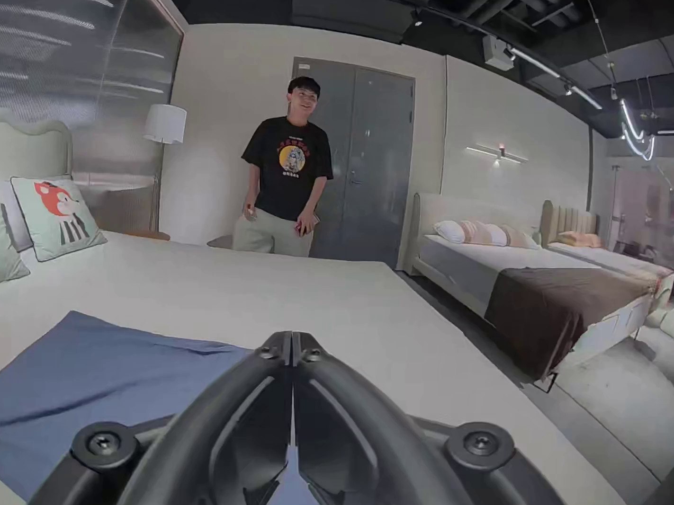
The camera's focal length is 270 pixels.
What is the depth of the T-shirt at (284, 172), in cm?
165.3
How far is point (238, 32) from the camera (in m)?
2.620
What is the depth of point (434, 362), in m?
0.518
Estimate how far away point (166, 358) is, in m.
0.439
